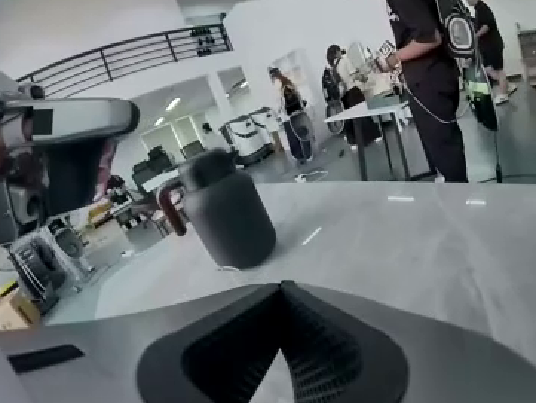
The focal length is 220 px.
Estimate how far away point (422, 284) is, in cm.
22.9
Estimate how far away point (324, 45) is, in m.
3.595
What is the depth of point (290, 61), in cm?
420.5
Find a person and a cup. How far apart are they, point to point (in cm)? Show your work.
Person: at (422, 57), depth ≈ 97.6 cm
Cup: at (226, 207), depth ≈ 35.2 cm
Difference across the image ≈ 104.1 cm
Depth difference = 97.6 − 35.2 = 62.4 cm
Distance = √(difference across the image² + depth difference²) = √(104.1² + 62.4²) = 121.4 cm
